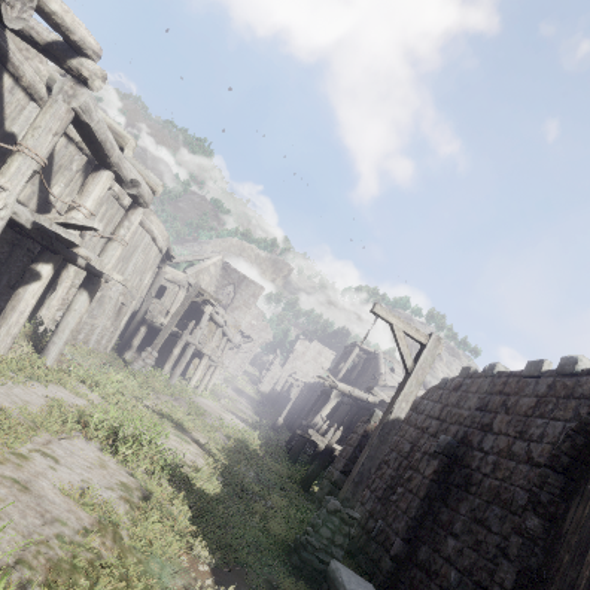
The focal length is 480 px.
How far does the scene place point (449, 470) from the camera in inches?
387

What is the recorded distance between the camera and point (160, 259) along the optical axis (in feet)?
72.3

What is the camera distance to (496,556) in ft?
24.2

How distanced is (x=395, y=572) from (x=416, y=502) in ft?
4.57

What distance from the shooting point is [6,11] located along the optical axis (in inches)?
227

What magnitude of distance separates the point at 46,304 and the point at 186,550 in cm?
1162

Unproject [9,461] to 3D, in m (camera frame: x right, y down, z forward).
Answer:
(-3.08, 1.80, 5.15)

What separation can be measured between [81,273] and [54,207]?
377cm

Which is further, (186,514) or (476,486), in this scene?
(476,486)

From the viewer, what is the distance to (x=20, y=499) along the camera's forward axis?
4.46 metres

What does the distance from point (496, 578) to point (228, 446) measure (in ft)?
28.1

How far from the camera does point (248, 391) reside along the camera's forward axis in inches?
2442

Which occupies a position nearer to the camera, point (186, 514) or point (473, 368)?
point (186, 514)

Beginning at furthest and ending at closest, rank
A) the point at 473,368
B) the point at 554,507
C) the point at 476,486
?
1. the point at 473,368
2. the point at 476,486
3. the point at 554,507

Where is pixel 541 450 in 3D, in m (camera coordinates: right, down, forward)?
(4.06, 2.57, 7.75)

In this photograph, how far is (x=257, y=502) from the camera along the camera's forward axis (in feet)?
32.2

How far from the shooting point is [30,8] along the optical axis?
6111 mm

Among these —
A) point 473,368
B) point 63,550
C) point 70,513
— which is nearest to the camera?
point 63,550

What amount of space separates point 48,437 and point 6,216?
3.49 m

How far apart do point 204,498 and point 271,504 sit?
3505mm

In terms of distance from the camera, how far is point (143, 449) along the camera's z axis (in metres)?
7.38

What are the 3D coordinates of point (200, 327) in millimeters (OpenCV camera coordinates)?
(-5556, 1936, 28036)

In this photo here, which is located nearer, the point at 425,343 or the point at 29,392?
the point at 29,392
